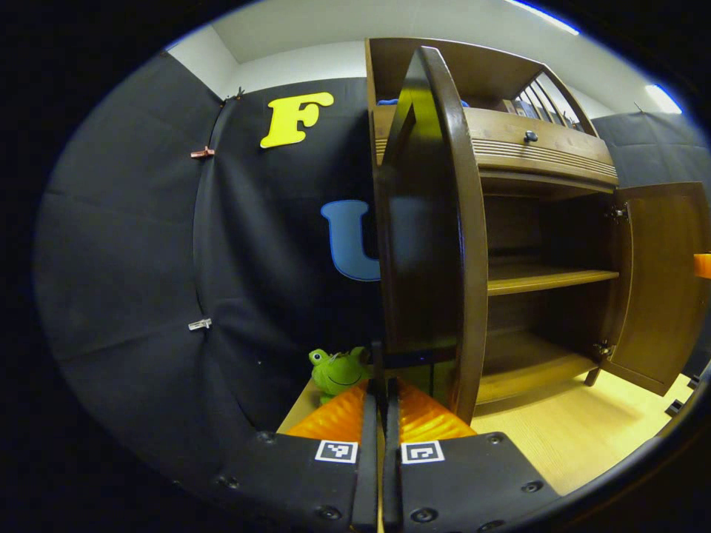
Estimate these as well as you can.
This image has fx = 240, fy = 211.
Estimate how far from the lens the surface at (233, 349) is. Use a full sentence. In this image, the depth of the surface at (233, 349) is roughly 79.9 cm.
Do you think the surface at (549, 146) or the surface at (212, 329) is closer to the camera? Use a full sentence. Between the surface at (549, 146) and the surface at (212, 329), the one that comes first in depth is the surface at (549, 146).
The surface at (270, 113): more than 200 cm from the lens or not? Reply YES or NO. NO.
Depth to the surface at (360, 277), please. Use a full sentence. In this image, the depth of the surface at (360, 277) is roughly 82.7 cm.
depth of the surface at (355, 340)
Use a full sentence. The distance from the camera to the surface at (355, 340) is 85.5 cm.
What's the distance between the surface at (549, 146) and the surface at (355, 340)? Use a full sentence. The surface at (355, 340) lies at a distance from the surface at (549, 146) of about 89.7 cm.
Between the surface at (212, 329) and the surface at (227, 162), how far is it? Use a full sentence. The surface at (212, 329) lies at a distance from the surface at (227, 162) of about 71.5 cm.
